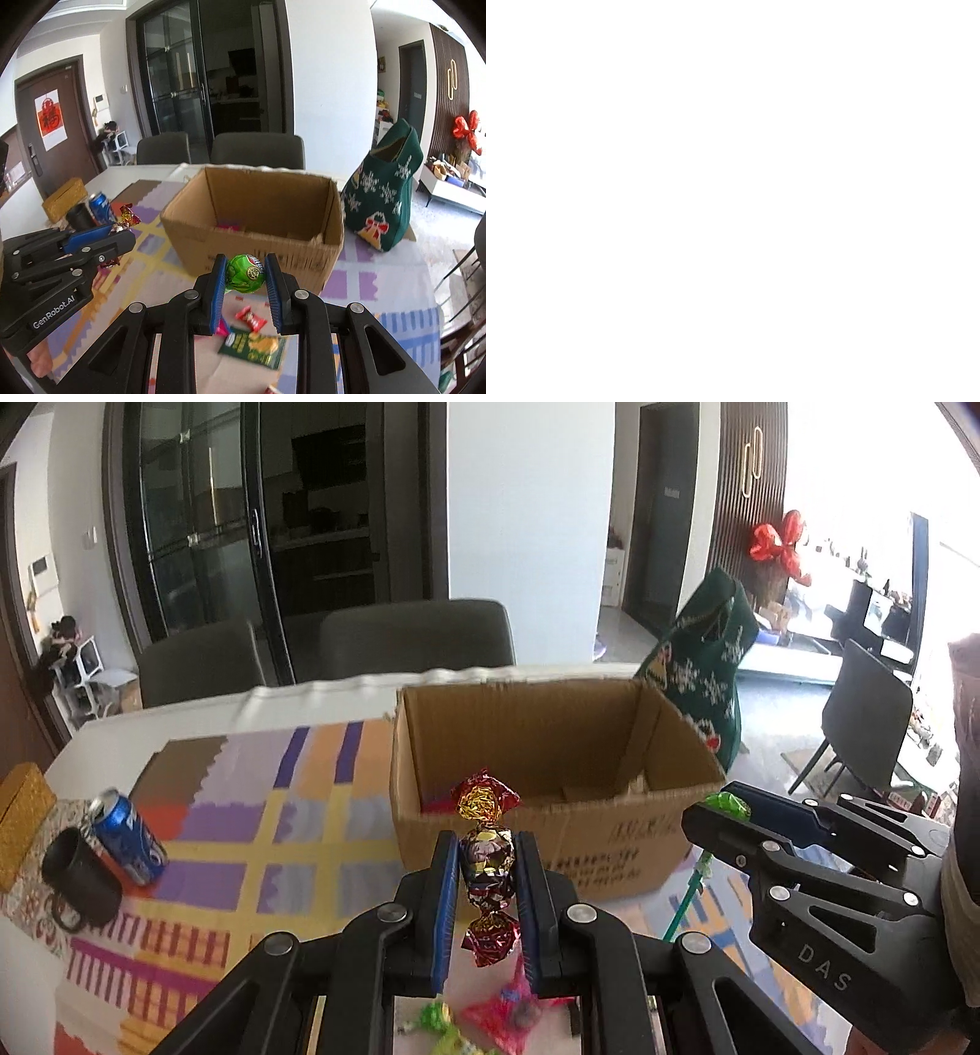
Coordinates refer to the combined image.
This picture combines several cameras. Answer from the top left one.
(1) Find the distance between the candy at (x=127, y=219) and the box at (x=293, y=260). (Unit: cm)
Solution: 17.1 cm
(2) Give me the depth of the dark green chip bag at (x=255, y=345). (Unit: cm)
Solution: 20.9 cm
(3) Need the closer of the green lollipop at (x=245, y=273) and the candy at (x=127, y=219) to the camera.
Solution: the green lollipop
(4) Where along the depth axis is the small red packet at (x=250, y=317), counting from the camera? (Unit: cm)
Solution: 24.0 cm
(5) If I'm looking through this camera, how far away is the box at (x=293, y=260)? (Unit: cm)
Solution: 19.5 cm
